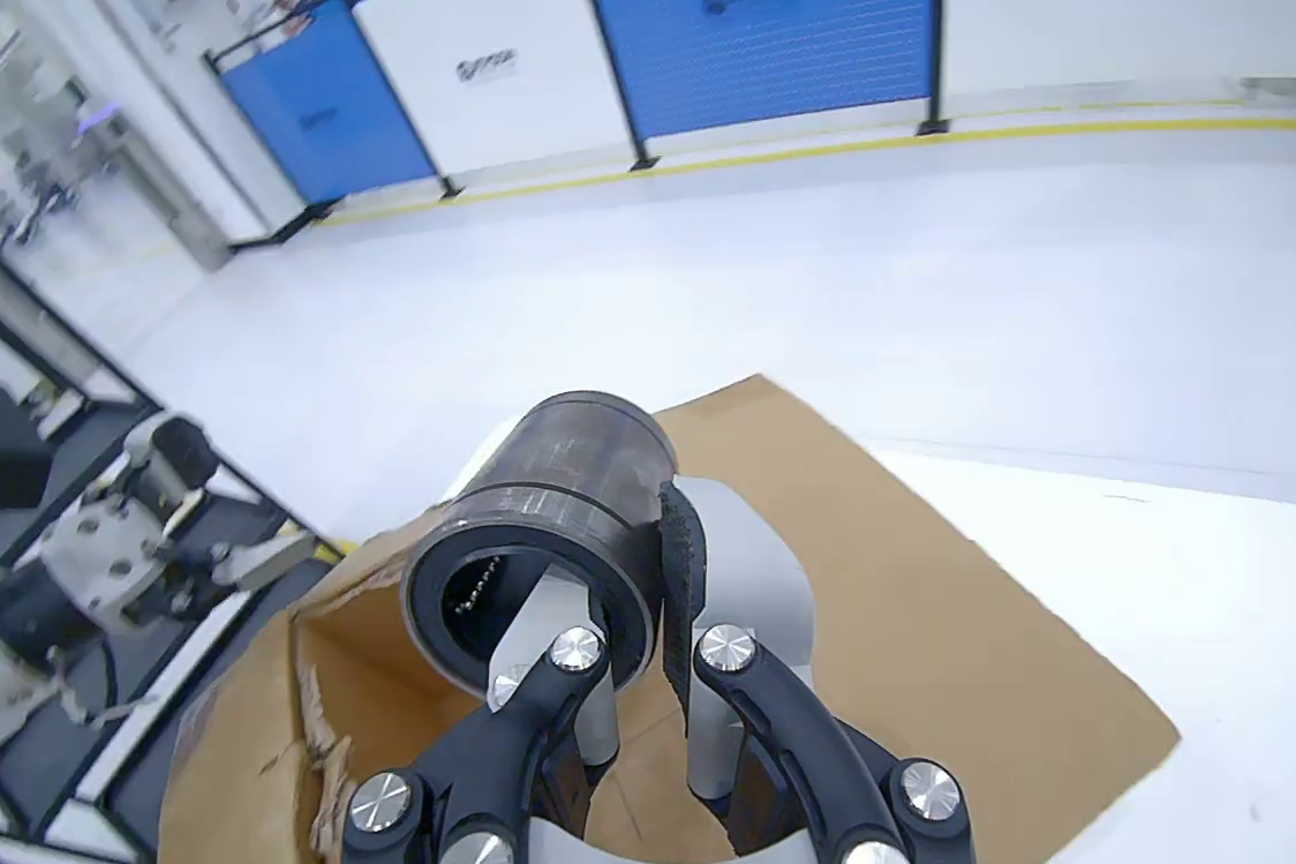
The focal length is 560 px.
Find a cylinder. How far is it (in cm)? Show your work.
Pixel: (567, 493)
Opposite edges: (431, 532), (660, 557)
Apparent span = sqrt((660 - 431)^2 + (557 - 532)^2) = 230 px
Physical span: about 4.4 cm
Distance = focal length * physical span / apparent span = 560 * 4.4 / 230 = 10.7 cm
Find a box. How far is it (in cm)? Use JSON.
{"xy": [331, 705], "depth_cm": 31.2}
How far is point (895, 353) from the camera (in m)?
1.549
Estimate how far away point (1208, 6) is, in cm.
169.9
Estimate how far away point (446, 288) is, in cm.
250.9
